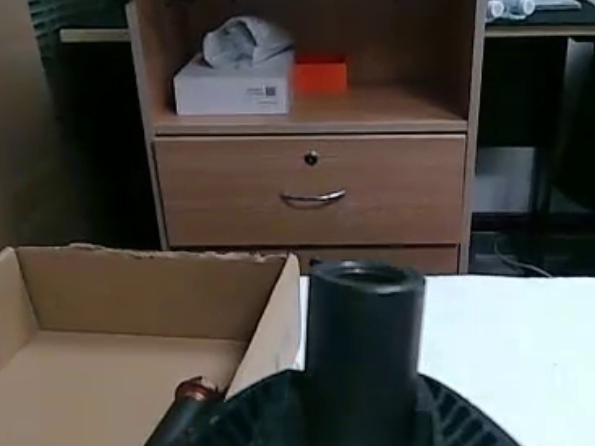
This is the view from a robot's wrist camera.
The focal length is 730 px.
Q: In this image, is the spot at (347, 422) over 0.049 m away from the camera?
[A] No
[B] Yes
A: [B]
Q: Work out how far the spot at (242, 409) is from the camera's viewpoint.
[A] 0.12 m
[B] 0.21 m
[C] 0.38 m
A: [A]
Q: How far is the spot at (500, 182) from the spot at (347, 422)?
[A] 1.21 m
[B] 1.95 m
A: [B]
Q: dist the black sleeve at pixel (362, 385) to the spot at (242, 409)? Answer in metres. No need to be exact.
A: 0.02 m
Q: Which one is closer up, the black sleeve at pixel (362, 385) or the spot at (386, 114)?
[A] the spot at (386, 114)
[B] the black sleeve at pixel (362, 385)
A: [B]
Q: Is the spot at (459, 141) farther from the camera than the spot at (576, 59), or is it the other way around?
[A] the spot at (459, 141)
[B] the spot at (576, 59)
A: [B]
Q: Need depth of the spot at (263, 162) from the camera.
[A] 0.63 m
[B] 1.17 m
A: [B]
Q: Give me the depth of the spot at (500, 182).
[A] 0.84 m
[B] 1.29 m
[C] 3.04 m
[D] 1.98 m
A: [D]
